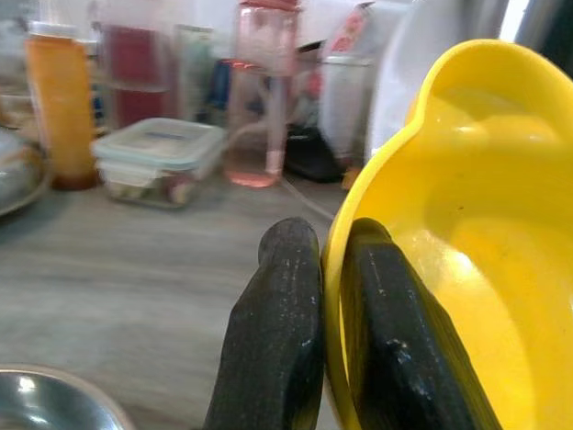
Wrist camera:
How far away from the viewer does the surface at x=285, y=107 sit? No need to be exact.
45 centimetres

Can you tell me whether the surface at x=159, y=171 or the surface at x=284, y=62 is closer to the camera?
the surface at x=159, y=171

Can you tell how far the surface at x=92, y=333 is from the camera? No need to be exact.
23 centimetres

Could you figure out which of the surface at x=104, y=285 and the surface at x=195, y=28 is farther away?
the surface at x=195, y=28

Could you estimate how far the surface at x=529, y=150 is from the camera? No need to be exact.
14 centimetres

